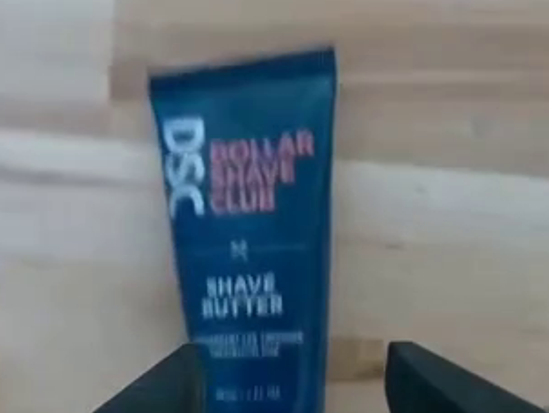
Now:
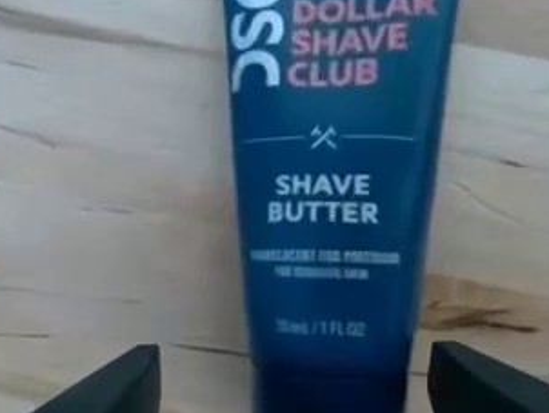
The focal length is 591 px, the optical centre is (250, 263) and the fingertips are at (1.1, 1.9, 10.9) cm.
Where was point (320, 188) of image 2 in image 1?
[239, 287]
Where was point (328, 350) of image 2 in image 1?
[256, 411]
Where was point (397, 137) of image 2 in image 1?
[293, 247]
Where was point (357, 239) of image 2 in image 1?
[269, 323]
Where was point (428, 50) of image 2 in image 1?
[311, 178]
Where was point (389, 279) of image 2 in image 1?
[295, 353]
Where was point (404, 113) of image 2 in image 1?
[297, 228]
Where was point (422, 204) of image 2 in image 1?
[320, 292]
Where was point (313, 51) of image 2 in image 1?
[227, 184]
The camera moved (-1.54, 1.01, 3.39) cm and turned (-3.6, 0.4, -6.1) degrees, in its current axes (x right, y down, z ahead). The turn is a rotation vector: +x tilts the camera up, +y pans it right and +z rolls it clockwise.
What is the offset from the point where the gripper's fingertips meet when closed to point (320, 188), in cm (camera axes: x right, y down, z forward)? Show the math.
Same point in image 1: (239, 287)
Lens distortion: small
Corrected for the turn = (239, 287) rotated by (3.6, -0.4, 6.1) degrees = (234, 248)
Shift in x = 234 - 320 = -86 px
Pixels from centre = 234 - 250 = -16 px
Depth = (focal length · move right - pixels from centre · move ahead) / shift = (591 · (-1.54) - (-16) · 3.39) / (-86) = (-910.14 - (-54.24)) / (-86) = -855.9 / (-86) = 10.0 cm
Right of the camera = (x - centre x) · depth / focal length = (320 - 250) · 10.0 / 591 = 1.2 cm
Down from the camera = (y - centre y) · depth / focal length = (188 - 263) · 10.0 / 591 = -1.3 cm
Offset = (right, down, depth) - fingertips = (1.2, -1.3, 10.0) - (1.1, 1.9, 10.9) = (0.1, -3.2, -0.9) cm
If I closed now, would that point be between the fingertips? no
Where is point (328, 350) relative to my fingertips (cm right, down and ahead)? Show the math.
Same point in image 1: (256, 411)
Lens distortion: small
Corrected for the turn = (256, 411) rotated by (3.6, -0.4, 6.1) degrees = (238, 372)
Shift in x = 238 - 328 = -90 px
Pixels from centre = 238 - 250 = -12 px
Depth = (focal length · move right - pixels from centre · move ahead) / shift = (591 · (-1.54) - (-12) · 3.39) / (-90) = (-910.14 - (-40.68)) / (-90) = -869.46 / (-90) = 9.7 cm
Right of the camera = (x - centre x) · depth / focal length = (328 - 250) · 9.7 / 591 = 1.3 cm
Down from the camera = (y - centre y) · depth / focal length = (350 - 263) · 9.7 / 591 = 1.4 cm
Offset = (right, down, depth) - fingertips = (1.3, 1.4, 9.7) - (1.1, 1.9, 10.9) = (0.2, -0.5, -1.2) cm
If I closed now, would that point be between the fingertips? yes
